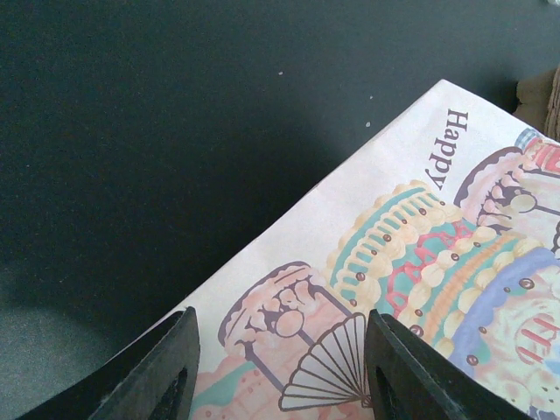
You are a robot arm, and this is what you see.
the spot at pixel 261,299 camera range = 12.0 cm.
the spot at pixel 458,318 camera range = 11.5 cm.
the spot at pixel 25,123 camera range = 10.8 cm.
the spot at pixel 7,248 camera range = 11.0 cm.
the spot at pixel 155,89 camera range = 13.3 cm.
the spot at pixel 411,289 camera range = 12.2 cm.
